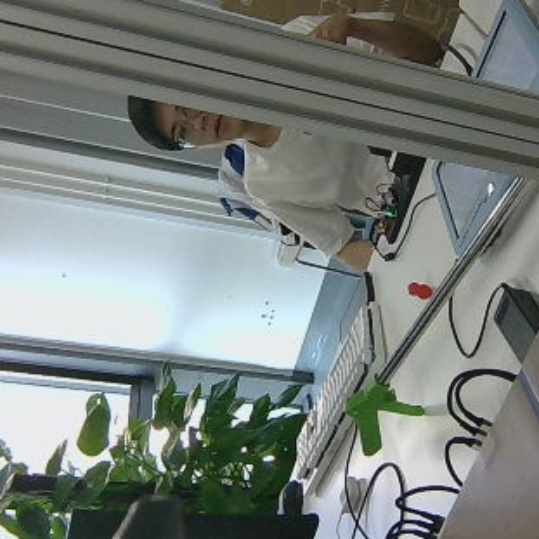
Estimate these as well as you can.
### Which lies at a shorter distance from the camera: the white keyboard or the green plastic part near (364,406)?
The green plastic part.

